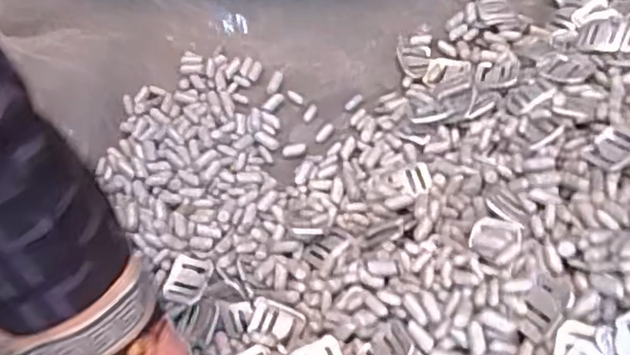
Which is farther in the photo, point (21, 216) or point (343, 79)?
point (343, 79)

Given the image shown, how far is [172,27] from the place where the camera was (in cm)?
58.2

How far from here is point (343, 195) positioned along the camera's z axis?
492 millimetres

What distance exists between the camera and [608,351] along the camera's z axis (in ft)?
1.105

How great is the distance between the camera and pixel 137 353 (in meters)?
0.340

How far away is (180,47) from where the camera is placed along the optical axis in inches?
22.77

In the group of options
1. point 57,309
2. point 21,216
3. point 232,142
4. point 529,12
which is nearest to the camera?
point 21,216

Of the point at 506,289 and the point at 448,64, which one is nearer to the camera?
the point at 506,289

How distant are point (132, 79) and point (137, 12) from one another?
7.2 centimetres

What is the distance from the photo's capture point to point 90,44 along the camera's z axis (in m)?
0.543

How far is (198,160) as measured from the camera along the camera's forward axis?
1.681ft

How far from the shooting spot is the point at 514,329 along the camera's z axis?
36.3 cm

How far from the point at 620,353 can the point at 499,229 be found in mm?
92

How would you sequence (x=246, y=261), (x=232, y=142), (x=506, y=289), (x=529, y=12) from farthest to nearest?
(x=529, y=12)
(x=232, y=142)
(x=246, y=261)
(x=506, y=289)

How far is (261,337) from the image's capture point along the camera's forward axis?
439mm

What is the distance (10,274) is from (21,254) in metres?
0.012

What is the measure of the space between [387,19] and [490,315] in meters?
0.306

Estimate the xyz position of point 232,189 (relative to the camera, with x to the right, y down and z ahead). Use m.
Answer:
(-0.063, 0.009, 0.501)

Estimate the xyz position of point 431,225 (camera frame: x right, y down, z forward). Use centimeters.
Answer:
(7.7, 3.2, 43.5)

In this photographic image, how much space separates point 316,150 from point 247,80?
91mm

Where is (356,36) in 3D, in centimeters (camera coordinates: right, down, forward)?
(3.7, -12.4, 57.5)

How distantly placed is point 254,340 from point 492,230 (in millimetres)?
171

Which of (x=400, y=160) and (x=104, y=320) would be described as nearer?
(x=104, y=320)
